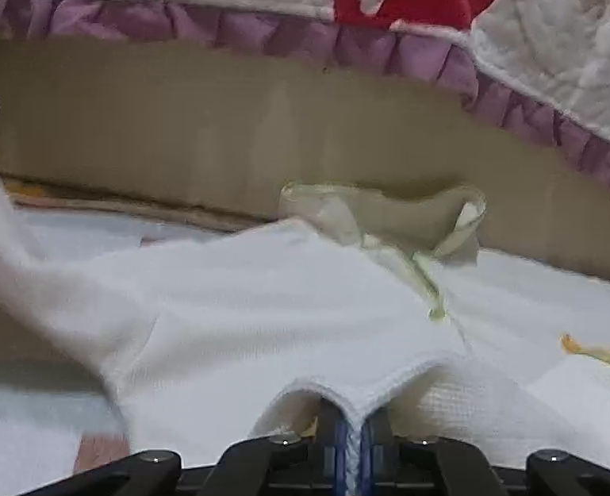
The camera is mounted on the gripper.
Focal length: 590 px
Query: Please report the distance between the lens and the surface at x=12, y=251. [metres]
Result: 0.33 metres
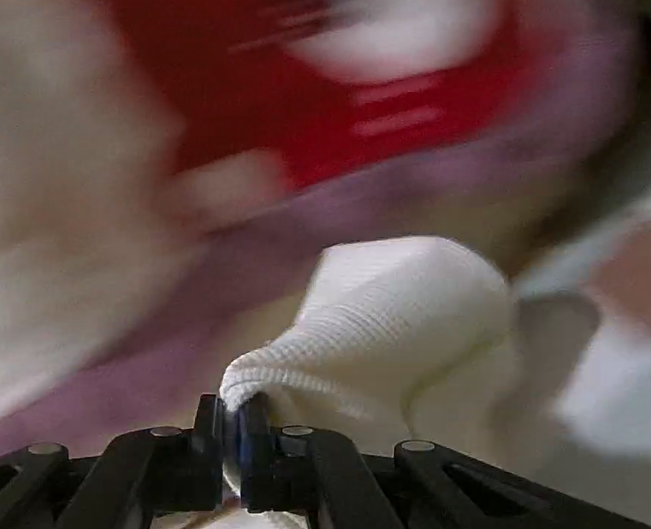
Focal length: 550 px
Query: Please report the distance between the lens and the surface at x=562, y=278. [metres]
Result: 0.27 metres
